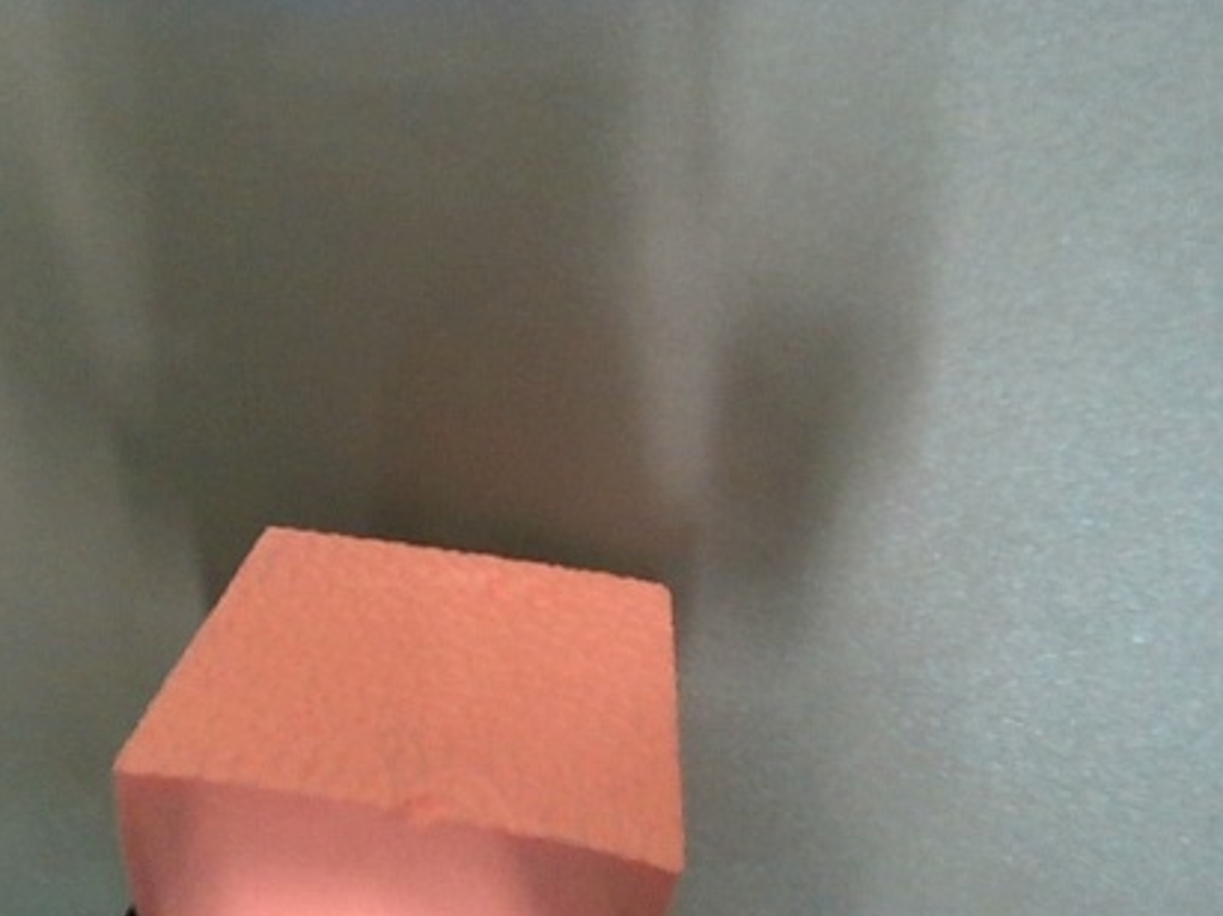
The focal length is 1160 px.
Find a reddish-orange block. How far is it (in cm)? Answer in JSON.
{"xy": [397, 777], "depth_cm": 12.3}
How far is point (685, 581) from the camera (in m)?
0.169
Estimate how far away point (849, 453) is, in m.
0.155
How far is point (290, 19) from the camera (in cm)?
15.4
